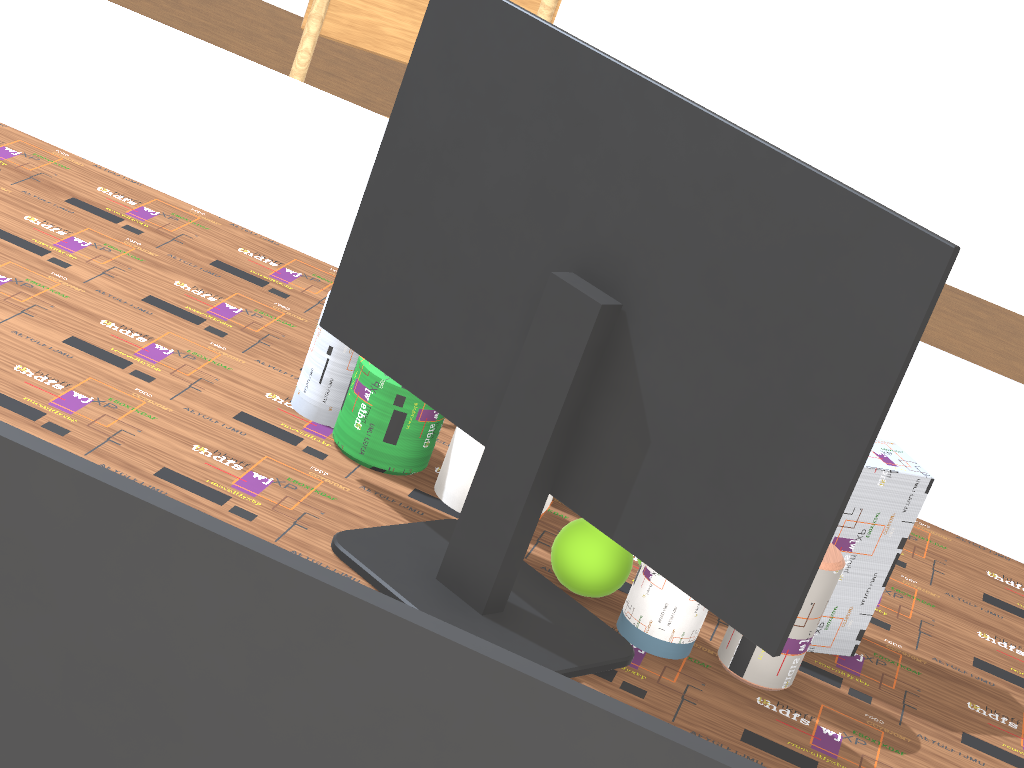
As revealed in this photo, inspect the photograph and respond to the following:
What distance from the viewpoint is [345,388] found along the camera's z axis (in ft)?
6.394

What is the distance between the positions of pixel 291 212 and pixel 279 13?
165.15 inches

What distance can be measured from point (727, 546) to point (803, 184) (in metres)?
0.266

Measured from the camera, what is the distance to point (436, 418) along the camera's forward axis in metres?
1.900

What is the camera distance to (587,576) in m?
1.782

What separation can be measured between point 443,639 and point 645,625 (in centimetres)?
41.8

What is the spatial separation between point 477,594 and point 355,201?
82.2 centimetres

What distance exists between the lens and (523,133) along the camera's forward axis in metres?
1.684

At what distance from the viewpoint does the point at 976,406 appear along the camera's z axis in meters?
2.297

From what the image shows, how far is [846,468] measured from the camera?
149.8 cm

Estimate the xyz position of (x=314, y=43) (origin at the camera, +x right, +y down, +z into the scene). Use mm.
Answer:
(-348, -600, 3832)

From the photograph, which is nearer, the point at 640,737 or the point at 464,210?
the point at 640,737

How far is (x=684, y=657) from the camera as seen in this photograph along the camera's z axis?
177.3 centimetres

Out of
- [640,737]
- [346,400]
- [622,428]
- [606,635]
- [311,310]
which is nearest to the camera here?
[640,737]

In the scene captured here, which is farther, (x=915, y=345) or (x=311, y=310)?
(x=311, y=310)

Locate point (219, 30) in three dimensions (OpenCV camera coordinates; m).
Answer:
(-0.814, -0.984, 6.057)

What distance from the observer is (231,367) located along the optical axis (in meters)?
2.008
